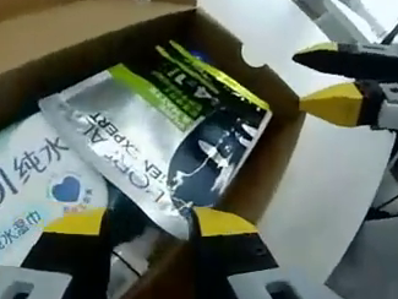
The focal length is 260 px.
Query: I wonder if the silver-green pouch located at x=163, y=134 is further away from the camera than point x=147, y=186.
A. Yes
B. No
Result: A.
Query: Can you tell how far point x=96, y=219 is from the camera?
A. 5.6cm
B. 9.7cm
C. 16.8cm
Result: B.
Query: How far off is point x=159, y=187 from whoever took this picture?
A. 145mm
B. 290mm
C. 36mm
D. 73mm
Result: A.
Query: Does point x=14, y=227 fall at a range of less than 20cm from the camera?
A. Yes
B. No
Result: A.
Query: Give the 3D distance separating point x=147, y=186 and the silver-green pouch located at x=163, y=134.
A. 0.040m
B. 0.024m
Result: A.
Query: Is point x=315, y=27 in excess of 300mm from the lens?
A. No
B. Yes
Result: B.
